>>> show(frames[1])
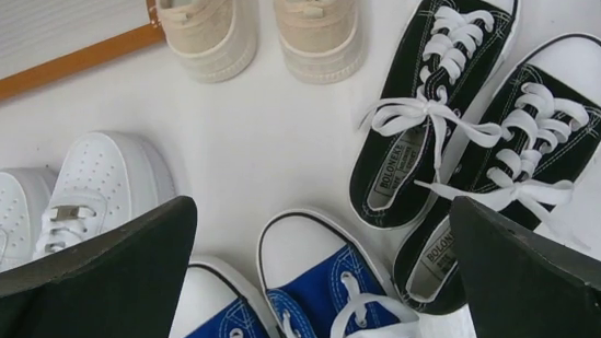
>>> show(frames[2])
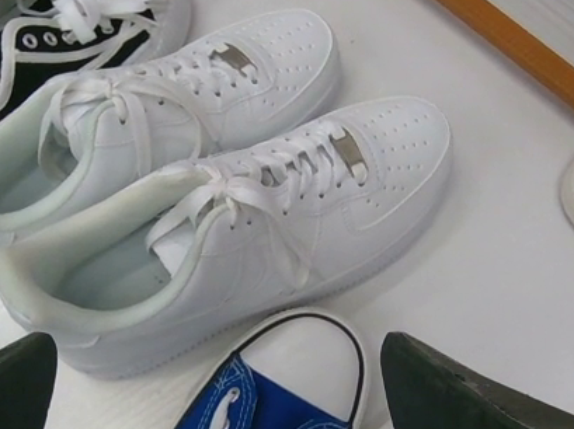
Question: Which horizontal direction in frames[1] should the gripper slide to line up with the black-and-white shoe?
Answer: Right.

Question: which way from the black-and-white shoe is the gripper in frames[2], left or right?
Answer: Right.

